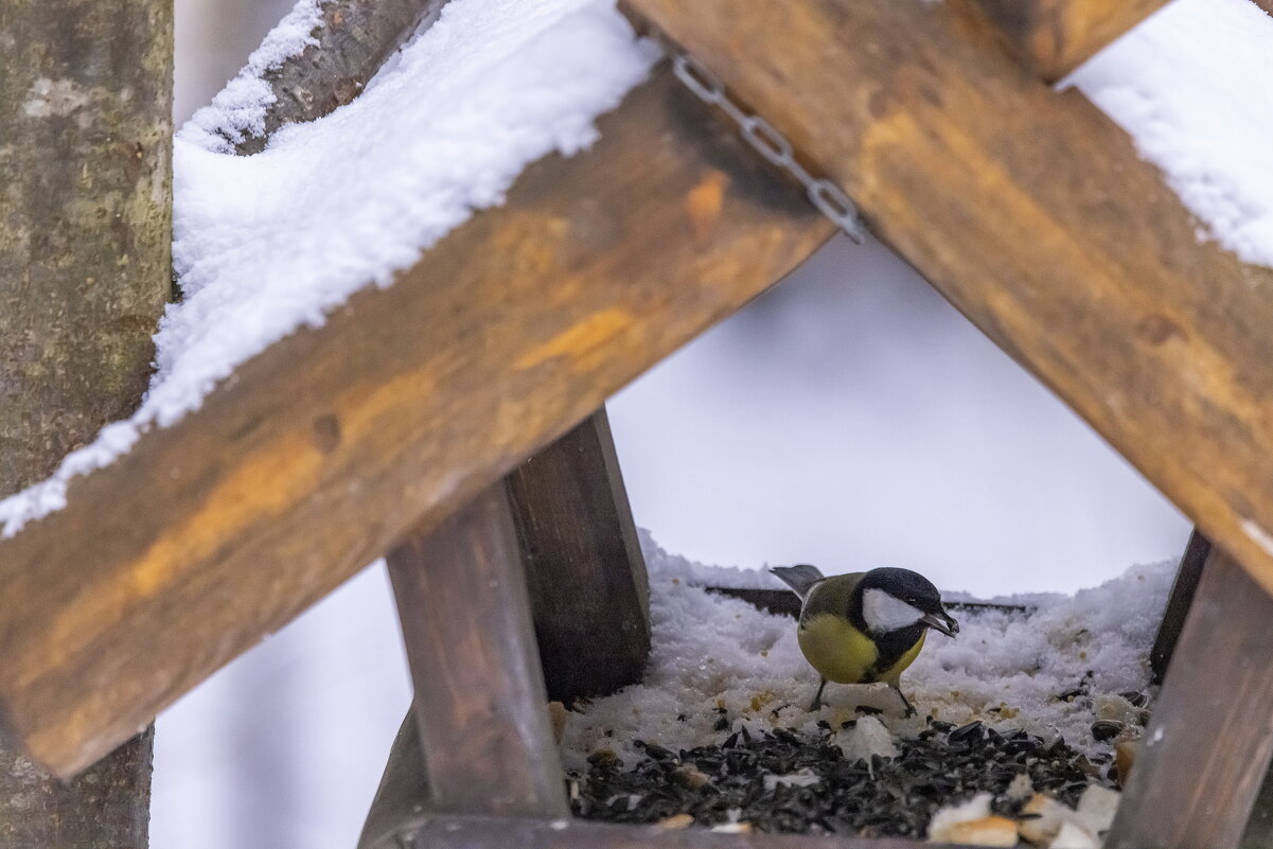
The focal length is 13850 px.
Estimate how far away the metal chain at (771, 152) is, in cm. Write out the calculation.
Edge pixels: (672, 52), (867, 235)
True span ≈ 9.1 cm
Span in pixels = √((867 - 672)² + (235 - 52)²) = 267 px
Distance from the camera = focal length · true span / span in pixels = 13850 · 9.1 / 267 = 472.0 cm
